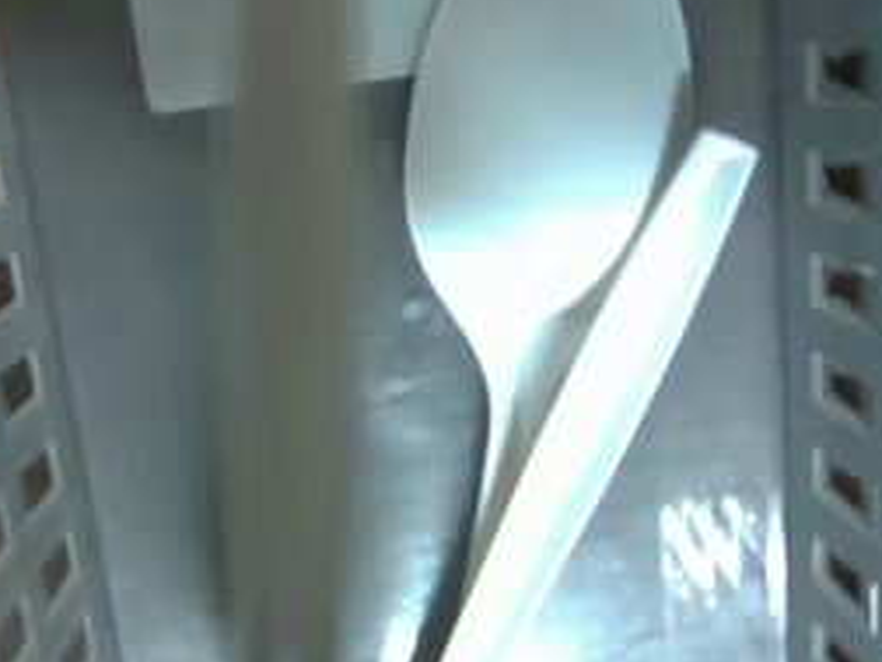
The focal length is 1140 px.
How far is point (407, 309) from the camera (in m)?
0.162
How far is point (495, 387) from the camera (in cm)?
16.3
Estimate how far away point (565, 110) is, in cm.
14.8
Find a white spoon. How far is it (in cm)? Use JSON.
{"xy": [551, 75], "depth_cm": 14.7}
